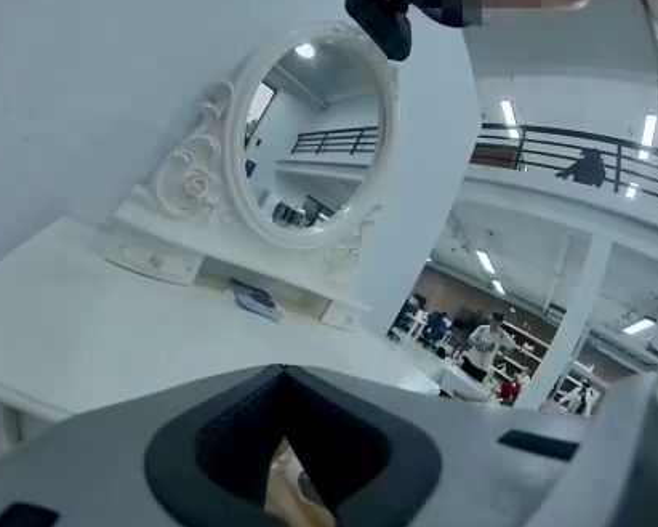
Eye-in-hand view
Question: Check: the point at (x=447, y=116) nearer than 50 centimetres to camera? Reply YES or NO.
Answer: NO

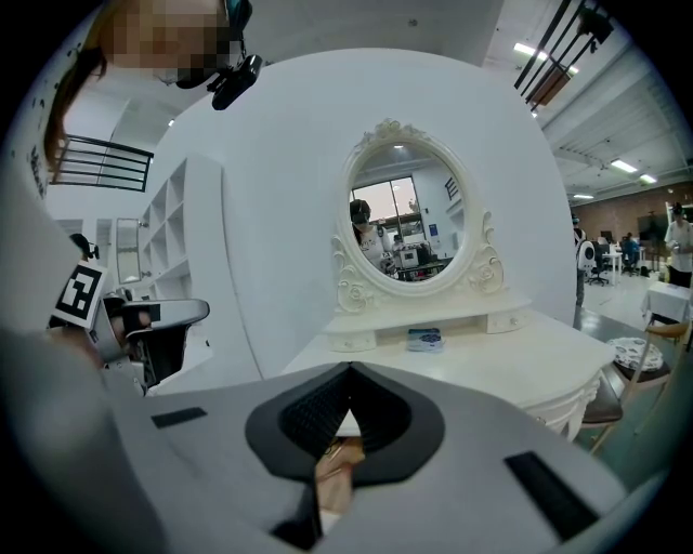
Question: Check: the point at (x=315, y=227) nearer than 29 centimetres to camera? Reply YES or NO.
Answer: NO

